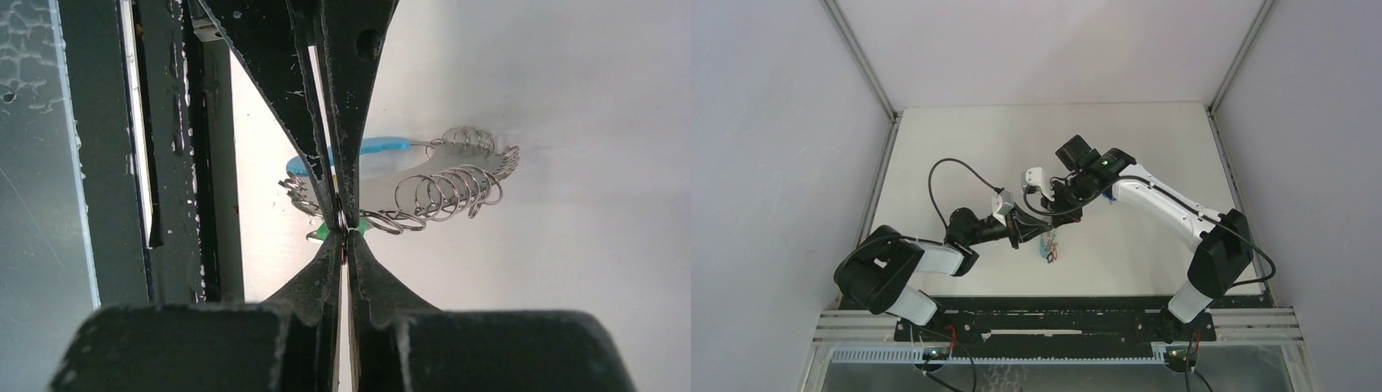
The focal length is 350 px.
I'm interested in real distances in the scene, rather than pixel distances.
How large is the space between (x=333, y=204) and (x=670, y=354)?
34.8 cm

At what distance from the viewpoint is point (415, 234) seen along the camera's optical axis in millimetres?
309

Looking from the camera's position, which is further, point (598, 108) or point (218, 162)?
point (218, 162)

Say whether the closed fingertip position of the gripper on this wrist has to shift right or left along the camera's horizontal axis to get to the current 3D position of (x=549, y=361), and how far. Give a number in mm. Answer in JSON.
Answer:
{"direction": "right", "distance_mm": 20}

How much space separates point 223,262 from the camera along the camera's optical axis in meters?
0.347

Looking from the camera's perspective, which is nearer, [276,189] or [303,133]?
[303,133]

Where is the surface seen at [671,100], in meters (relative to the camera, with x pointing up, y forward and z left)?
(0.072, 0.263, -0.245)

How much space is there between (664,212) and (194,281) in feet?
1.369

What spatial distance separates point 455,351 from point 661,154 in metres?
0.339

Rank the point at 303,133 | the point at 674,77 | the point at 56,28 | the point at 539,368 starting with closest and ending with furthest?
the point at 539,368 < the point at 303,133 < the point at 674,77 < the point at 56,28

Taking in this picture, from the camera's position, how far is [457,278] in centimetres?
31.0

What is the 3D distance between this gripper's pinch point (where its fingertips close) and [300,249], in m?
0.185

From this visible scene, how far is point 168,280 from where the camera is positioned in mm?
348

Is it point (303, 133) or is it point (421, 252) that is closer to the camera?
point (303, 133)

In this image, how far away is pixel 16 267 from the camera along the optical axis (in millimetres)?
371

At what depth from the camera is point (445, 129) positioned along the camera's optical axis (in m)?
0.290

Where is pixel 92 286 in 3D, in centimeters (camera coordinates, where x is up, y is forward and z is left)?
(-9.4, 36.1, 26.7)

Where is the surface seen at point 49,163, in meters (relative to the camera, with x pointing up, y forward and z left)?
(0.032, 0.342, 0.296)

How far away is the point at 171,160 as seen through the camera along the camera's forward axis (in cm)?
32.7

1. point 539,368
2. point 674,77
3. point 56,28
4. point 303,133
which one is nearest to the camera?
point 539,368

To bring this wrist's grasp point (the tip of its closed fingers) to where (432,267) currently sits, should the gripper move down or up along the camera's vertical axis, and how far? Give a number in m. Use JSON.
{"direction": "down", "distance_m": 0.045}

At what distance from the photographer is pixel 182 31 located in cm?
30.4

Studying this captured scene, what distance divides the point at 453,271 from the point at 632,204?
152mm

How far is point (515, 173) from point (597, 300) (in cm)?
13.2

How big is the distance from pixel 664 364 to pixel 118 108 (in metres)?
0.534

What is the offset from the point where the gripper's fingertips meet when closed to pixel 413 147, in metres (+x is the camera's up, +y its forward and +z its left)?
(0.058, 0.147, -0.056)

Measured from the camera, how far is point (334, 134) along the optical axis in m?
0.118
